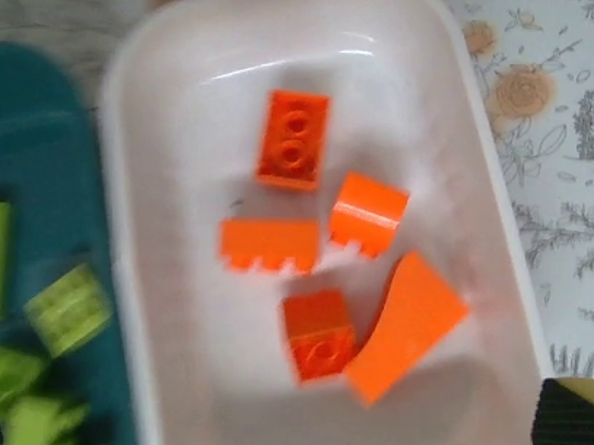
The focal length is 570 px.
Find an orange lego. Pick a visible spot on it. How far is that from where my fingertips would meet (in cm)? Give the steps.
Where the fingertips would meet: pixel (266, 409), depth ≈ 9.3 cm
Orange lego: pixel (295, 126), depth ≈ 29.5 cm
Forward = object depth - fingertip depth = 29.5 - 9.3 = 20.2 cm
Right of the fingertips ≈ 1.7 cm
Down from the fingertips ≈ -7.0 cm
Distance = √(forward² + right² + down²) = √(20.2² + 1.7² + (-7.0)²) = 21.4 cm
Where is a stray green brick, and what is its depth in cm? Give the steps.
Position in the image: (69, 312)
Edge pixels: (52, 284), (89, 339)
Size in pixels = √((89 - 52)² + (339 - 284)²) = 66 px
Physical size ≈ 3.4 cm
Distance from the camera = focal length × physical size / size in pixels = 570 × 3.4 / 66 = 29.4 cm
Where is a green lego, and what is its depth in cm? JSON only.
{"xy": [8, 374], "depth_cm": 28.3}
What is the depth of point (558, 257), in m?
0.288
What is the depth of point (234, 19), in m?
0.281
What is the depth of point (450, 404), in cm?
27.8
